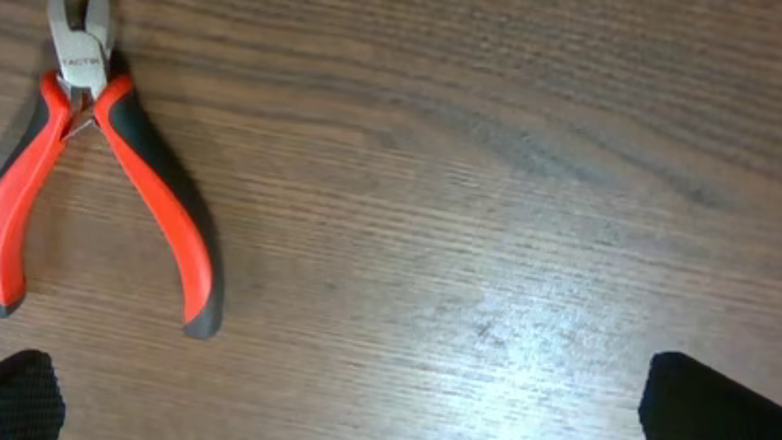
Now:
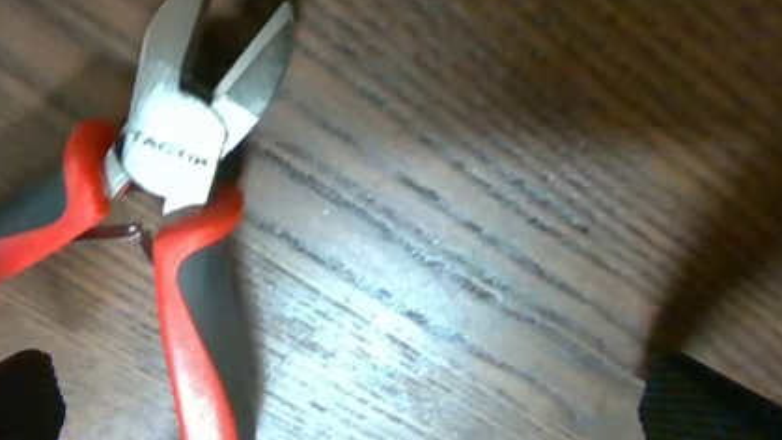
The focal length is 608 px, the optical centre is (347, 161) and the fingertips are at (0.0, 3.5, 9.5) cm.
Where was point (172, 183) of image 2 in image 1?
[89, 79]
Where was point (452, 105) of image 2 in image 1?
out of view
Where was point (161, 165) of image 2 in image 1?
[79, 71]
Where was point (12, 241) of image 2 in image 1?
[35, 143]
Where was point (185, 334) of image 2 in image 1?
[132, 159]
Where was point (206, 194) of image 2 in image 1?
[105, 76]
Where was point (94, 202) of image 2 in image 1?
[62, 104]
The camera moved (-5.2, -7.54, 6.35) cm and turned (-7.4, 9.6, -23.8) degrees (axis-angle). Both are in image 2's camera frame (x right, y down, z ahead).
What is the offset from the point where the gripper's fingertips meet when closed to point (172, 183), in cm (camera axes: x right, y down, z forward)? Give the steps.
Match in image 1: (89, 79)
Lens distortion: small
With the camera's turn undone = (89, 79) rotated by (7.4, -9.6, 23.8) degrees = (30, -145)
Disparity in y = -145 − 183 = -328 px
Pixels from centre = -145 − 161 = -306 px
Depth = (focal length × move down − pixels from centre × move ahead) ÷ disparity = (608 × (-7.54) − (-306) × 6.35) ÷ (-328) = (-4584.32 − (-1943.1)) ÷ (-328) = -2641.22 ÷ (-328) = 8.1 cm
Right of the camera = (x − centre x) × depth ÷ focal length = (172 − 347) × 8.1 ÷ 608 = -2.3 cm
Down from the camera = (y − centre y) × depth ÷ focal length = (183 − 161) × 8.1 ÷ 608 = 0.3 cm
Offset = (right, down, depth) − fingertips = (-2.3, 0.3, 8.1) − (0.0, 3.5, 9.5) = (-2.3, -3.2, -1.4) cm
If I closed now, would that point be between the fingertips? no
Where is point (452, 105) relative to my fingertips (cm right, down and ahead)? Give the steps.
Match in image 1: out of view, so can't triangulate
Depth ≈ 8.2 cm
Right of the camera = (x − centre x) × depth ÷ focal length = (452 − 347) × 8.2 ÷ 608 = 1.4 cm
Down from the camera = (y − centre y) × depth ÷ focal length = (105 − 161) × 8.2 ÷ 608 = -0.8 cm
Offset = (right, down, depth) − fingertips = (1.4, -0.8, 8.2) − (0.0, 3.5, 9.5) = (1.4, -4.3, -1.3) cm
If I closed now, would that point be between the fingertips? no
